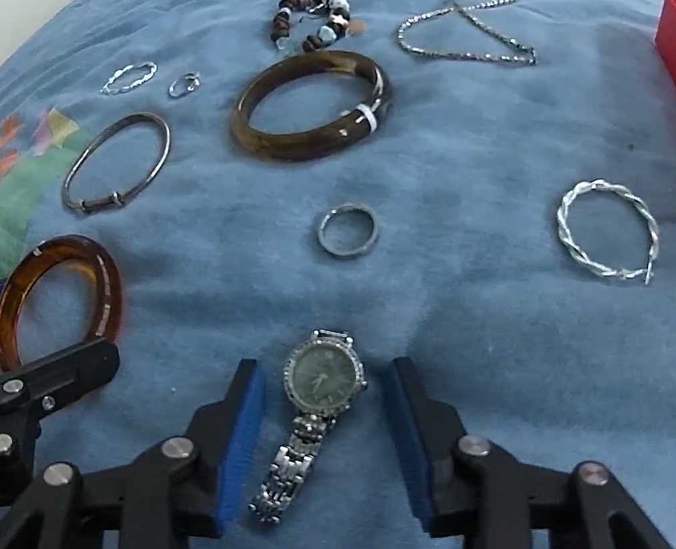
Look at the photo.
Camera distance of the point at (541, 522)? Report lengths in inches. 2.5 inches
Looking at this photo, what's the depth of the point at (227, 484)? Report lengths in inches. 2.8 inches
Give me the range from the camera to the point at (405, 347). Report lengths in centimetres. 11.3 centimetres
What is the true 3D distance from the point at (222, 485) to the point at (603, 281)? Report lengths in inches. 4.6 inches
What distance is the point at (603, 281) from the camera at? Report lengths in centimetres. 10.7 centimetres
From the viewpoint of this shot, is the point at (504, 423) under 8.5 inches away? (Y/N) Y
